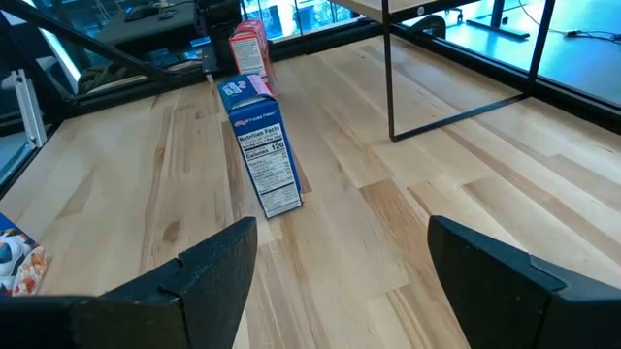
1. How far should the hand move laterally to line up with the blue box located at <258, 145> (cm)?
6.0 cm to the left
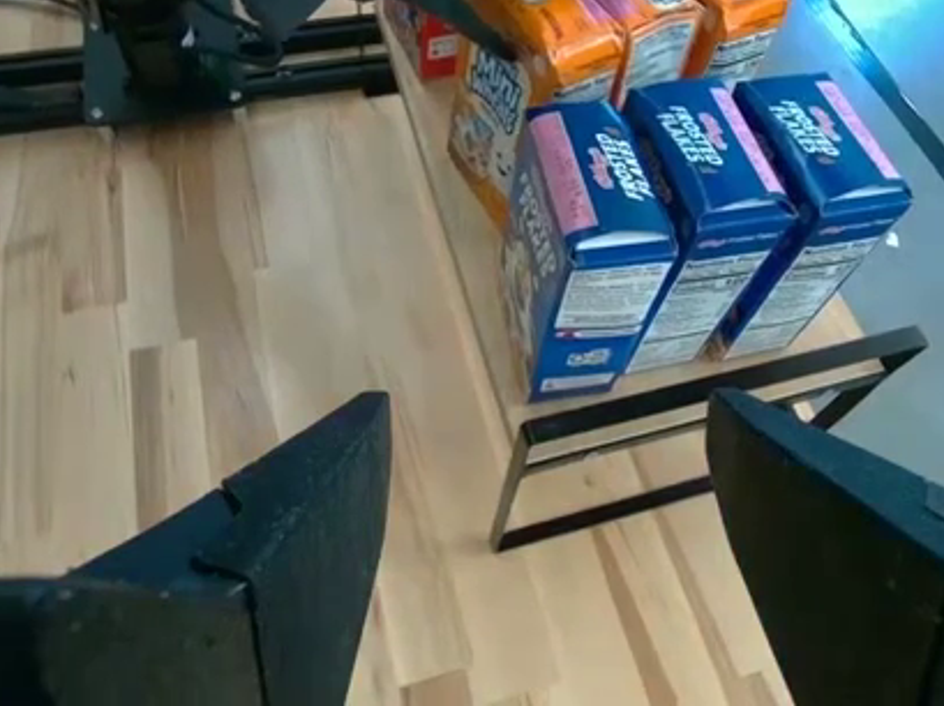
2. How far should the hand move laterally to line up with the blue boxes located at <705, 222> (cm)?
6.6 cm to the right
